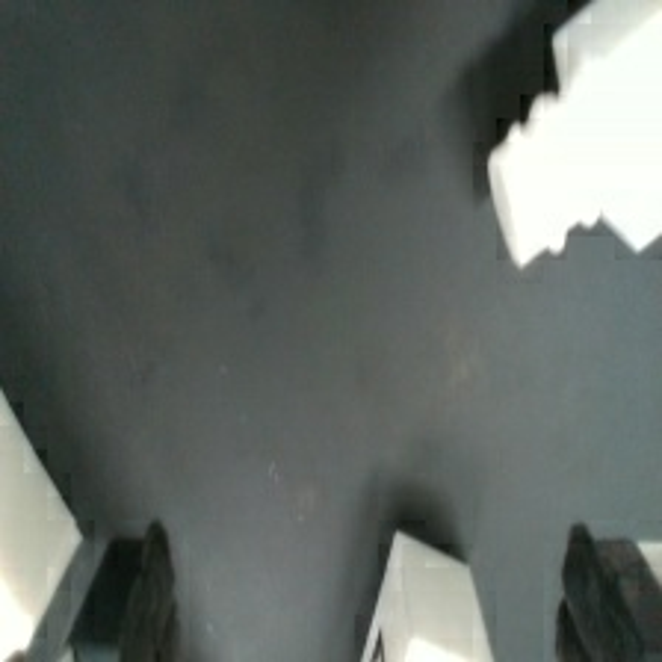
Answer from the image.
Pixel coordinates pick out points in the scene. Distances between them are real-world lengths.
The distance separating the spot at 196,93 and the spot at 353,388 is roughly 7.3 cm.
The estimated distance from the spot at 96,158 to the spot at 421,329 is 10.6 cm.
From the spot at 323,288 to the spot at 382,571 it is 6.9 cm.
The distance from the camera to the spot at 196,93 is 13.7 cm.
